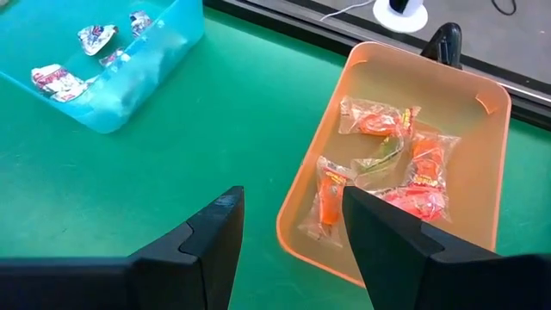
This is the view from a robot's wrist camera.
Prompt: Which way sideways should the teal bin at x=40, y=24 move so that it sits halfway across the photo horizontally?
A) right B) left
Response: A) right

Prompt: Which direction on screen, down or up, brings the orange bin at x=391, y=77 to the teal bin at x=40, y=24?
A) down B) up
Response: B) up

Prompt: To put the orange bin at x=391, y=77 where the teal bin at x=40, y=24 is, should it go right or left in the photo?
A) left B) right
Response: A) left

